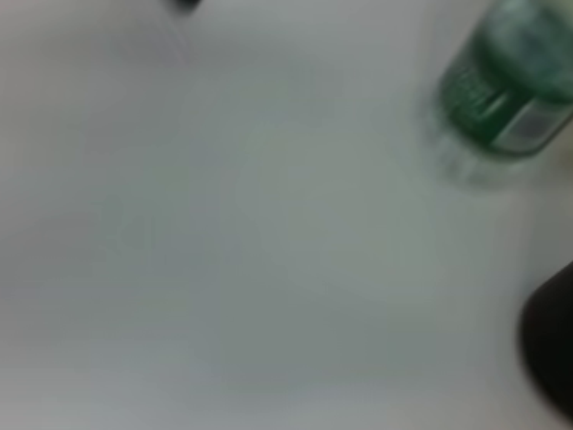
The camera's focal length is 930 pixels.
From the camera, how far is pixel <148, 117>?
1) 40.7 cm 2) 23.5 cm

1)

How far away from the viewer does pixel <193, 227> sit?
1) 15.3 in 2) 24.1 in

1)

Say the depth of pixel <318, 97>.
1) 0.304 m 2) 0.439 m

2)

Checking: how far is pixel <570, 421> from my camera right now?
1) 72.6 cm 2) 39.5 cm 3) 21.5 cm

2)

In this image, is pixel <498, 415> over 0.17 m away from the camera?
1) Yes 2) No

1)

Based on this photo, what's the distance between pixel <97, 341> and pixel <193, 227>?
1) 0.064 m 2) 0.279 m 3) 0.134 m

1)

